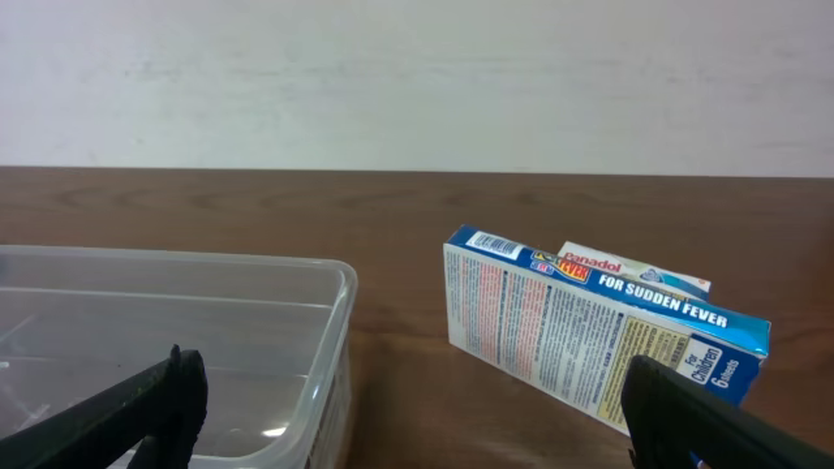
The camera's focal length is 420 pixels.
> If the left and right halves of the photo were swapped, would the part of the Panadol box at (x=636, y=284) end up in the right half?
no
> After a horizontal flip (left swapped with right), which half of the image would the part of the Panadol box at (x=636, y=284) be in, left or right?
left
